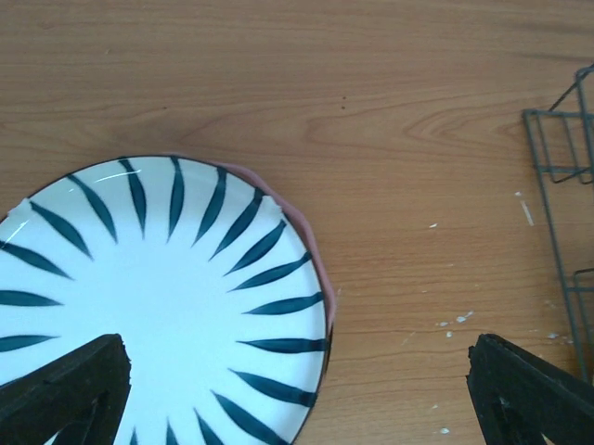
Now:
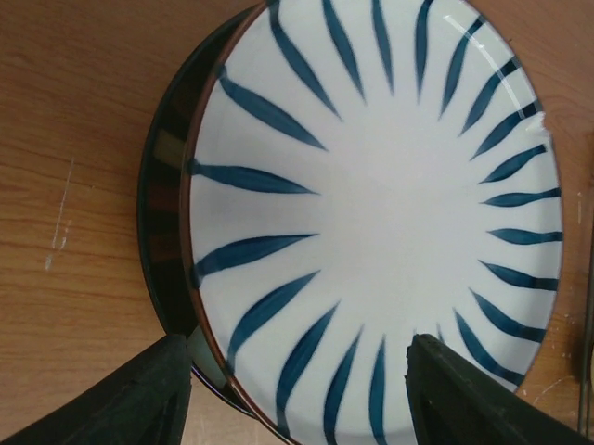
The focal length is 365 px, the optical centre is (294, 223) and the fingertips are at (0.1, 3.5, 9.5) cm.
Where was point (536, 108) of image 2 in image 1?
[258, 195]
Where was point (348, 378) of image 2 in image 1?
out of view
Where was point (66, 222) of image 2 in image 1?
out of view
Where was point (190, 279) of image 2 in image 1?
out of view
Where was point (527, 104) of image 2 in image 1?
[251, 195]
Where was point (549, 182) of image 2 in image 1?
[301, 248]
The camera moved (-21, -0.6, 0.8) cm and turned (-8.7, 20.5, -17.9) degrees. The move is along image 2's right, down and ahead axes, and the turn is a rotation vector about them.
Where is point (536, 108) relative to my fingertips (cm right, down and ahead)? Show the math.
In image 1: (258, 195)
Lens distortion: small
With the camera's turn undone = (258, 195) rotated by (8.7, -20.5, 17.9) degrees = (136, 99)
Shift in x = 136 - 536 = -400 px
Pixels from centre = 136 - 294 = -158 px
Depth = (focal length * move right - pixels from centre * move ahead) / shift = (365 * (-21) - (-158) * 0.8) / (-400) = (-7665 - (-126.4)) / (-400) = -7538.6 / (-400) = 18.8 cm
Right of the camera: about 12.7 cm
Down from the camera: about -6.1 cm
Offset = (right, down, depth) - fingertips = (12.7, -6.1, 18.8) - (0.1, 3.5, 9.5) = (12.6, -9.6, 9.3) cm
Between the fingers? no
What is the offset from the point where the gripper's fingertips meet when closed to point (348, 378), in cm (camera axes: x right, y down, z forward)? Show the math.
In image 1: out of view, so can't triangulate
Depth by eye: about 14.1 cm
Right of the camera = (x - centre x) * depth / focal length = (348 - 294) * 14.1 / 365 = 2.1 cm
Down from the camera = (y - centre y) * depth / focal length = (378 - 223) * 14.1 / 365 = 6.0 cm
Offset = (right, down, depth) - fingertips = (2.1, 6.0, 14.1) - (0.1, 3.5, 9.5) = (2.0, 2.5, 4.6) cm
Between the fingers? no
